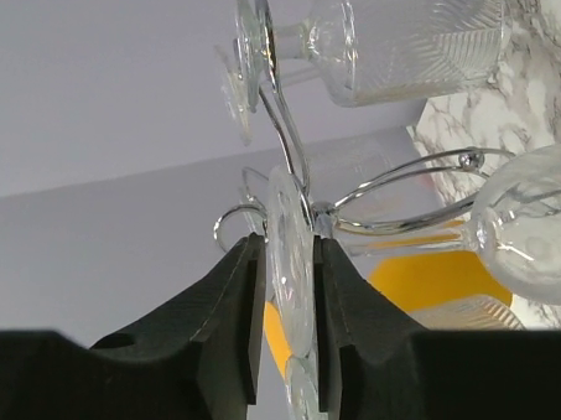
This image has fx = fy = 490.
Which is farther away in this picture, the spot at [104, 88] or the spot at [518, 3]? That's the spot at [104, 88].
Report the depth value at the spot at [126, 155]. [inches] I'd say 30 inches.
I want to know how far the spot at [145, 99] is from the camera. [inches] Somewhere near 26 inches.
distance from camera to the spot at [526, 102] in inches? The spot at [526, 102] sits about 21 inches away.
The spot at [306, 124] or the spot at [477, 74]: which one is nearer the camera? That would be the spot at [477, 74].
